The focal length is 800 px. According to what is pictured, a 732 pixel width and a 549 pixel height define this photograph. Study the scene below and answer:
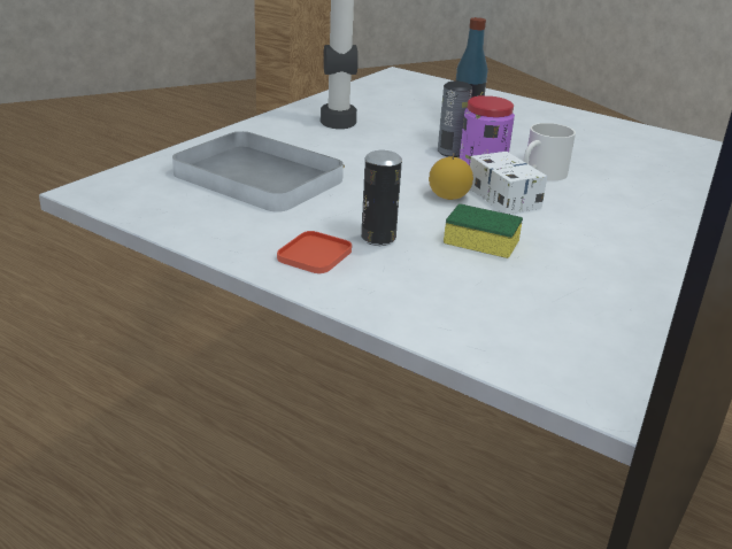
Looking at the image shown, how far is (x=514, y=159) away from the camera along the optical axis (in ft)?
4.47

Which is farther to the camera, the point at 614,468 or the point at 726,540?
the point at 614,468

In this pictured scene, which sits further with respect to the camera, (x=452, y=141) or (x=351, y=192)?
(x=452, y=141)

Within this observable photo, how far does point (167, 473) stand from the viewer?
1778 millimetres

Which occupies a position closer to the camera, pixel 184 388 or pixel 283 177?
pixel 283 177

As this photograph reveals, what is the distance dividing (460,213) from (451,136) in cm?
33.4

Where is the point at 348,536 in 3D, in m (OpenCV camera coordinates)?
(-0.036, 0.542, 1.647)

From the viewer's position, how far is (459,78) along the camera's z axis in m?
1.56

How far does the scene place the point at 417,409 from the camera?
2.02 m

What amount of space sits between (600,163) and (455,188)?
1.245 ft

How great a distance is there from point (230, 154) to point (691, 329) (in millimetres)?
956

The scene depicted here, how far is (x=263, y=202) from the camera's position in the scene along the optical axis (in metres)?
1.27

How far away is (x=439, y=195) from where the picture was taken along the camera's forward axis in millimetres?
1332

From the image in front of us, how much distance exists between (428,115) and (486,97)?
0.29 m

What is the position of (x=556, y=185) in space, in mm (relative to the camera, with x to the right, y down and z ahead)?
(340, -159, 1424)

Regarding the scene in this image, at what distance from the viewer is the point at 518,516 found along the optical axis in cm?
172.0

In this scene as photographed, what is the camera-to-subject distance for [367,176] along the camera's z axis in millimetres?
1141

